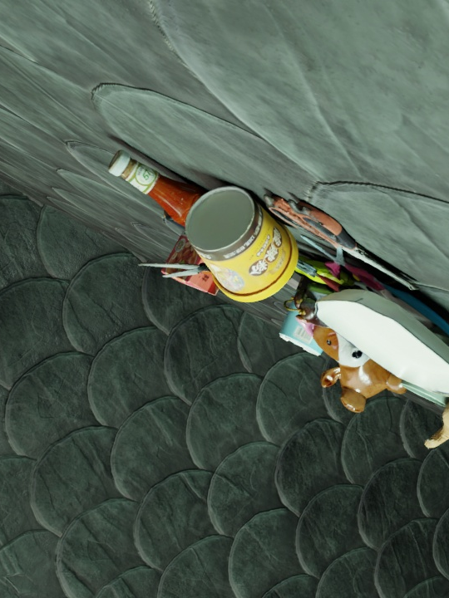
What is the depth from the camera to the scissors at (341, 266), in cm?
101.5
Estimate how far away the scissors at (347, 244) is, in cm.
89.1
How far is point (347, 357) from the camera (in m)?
1.165
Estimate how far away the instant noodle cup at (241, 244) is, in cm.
95.3
